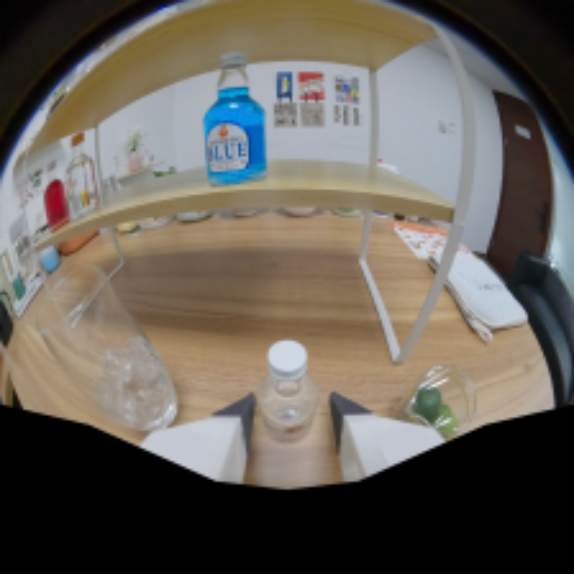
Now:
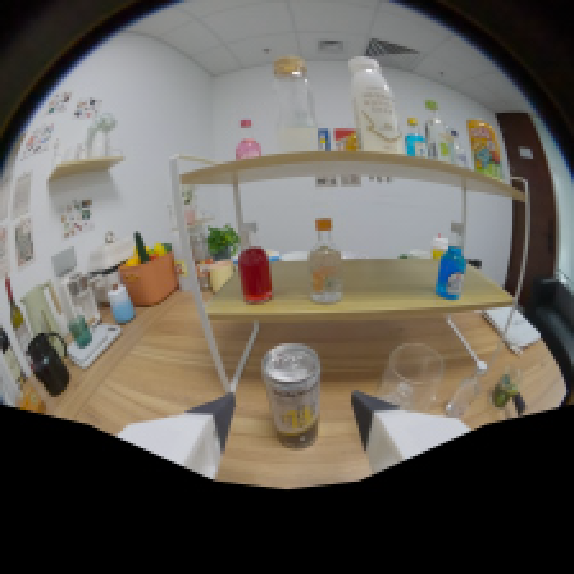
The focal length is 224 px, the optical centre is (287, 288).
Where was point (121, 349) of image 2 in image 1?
[41, 296]
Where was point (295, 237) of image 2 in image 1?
hidden
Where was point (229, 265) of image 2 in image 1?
hidden
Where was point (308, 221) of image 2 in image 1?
hidden
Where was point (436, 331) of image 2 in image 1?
[331, 274]
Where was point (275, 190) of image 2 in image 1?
hidden
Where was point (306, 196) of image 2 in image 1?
hidden
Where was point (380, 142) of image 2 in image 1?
out of view
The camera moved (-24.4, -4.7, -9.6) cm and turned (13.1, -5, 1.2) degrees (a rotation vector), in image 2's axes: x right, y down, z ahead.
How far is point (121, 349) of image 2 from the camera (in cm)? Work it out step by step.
Same point in image 1: (41, 296)
Lens distortion: too large to triangulate
Depth by eye ≈ 44.1 cm
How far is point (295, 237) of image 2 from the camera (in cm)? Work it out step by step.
Same point in image 1: hidden, so can't triangulate
Depth by eye ≈ 205.7 cm
